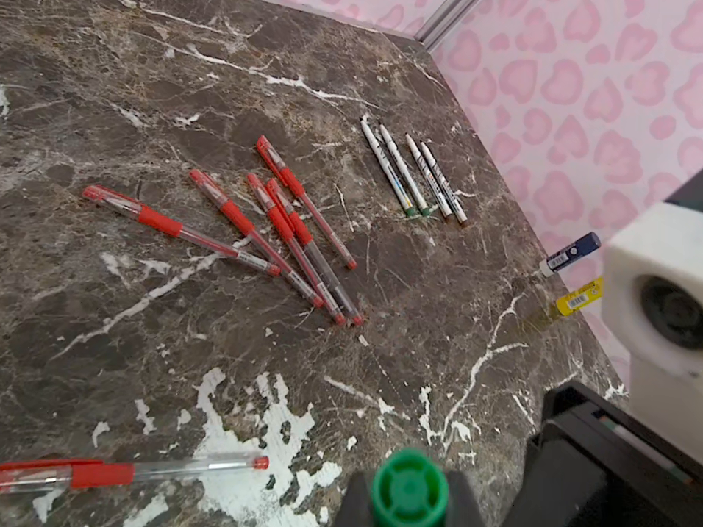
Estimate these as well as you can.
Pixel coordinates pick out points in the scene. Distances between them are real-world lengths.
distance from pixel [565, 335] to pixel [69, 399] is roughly 62.4 centimeters
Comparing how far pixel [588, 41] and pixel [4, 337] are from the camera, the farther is pixel [588, 41].
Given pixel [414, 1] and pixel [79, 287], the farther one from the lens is pixel [414, 1].
